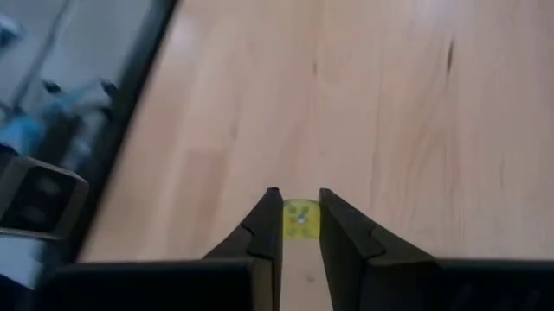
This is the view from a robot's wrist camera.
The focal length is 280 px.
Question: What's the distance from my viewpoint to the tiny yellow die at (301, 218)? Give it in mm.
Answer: 101

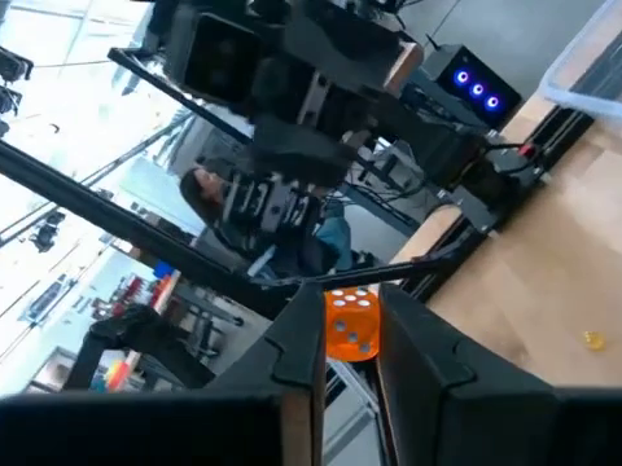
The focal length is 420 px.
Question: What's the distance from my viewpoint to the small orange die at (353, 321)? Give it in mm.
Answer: 100

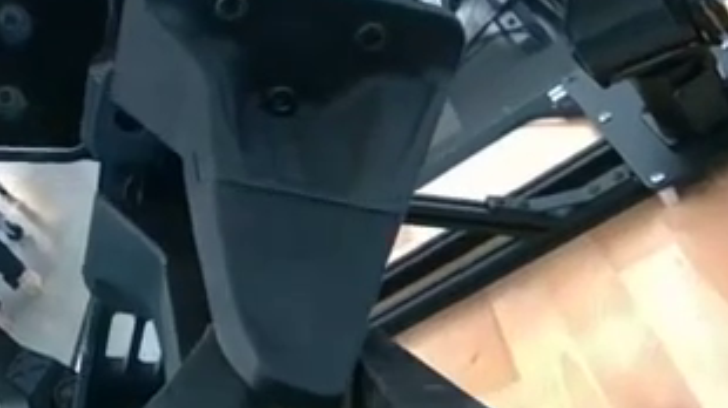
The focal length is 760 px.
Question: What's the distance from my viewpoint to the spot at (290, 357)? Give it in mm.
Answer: 92

